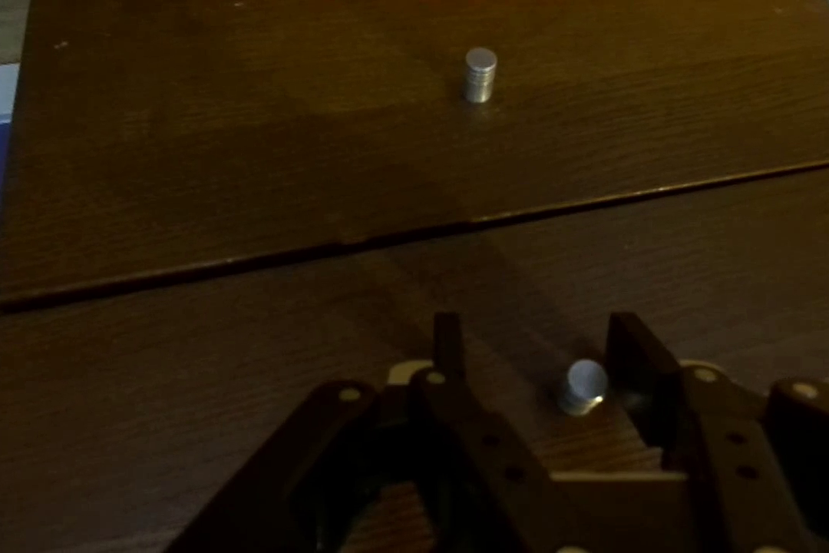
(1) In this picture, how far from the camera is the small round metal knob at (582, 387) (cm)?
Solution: 15.1 cm from the camera.
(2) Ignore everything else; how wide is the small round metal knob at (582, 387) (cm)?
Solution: I'd estimate 1.2 cm.
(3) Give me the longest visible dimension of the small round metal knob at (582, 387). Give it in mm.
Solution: It comes to about 17 mm.
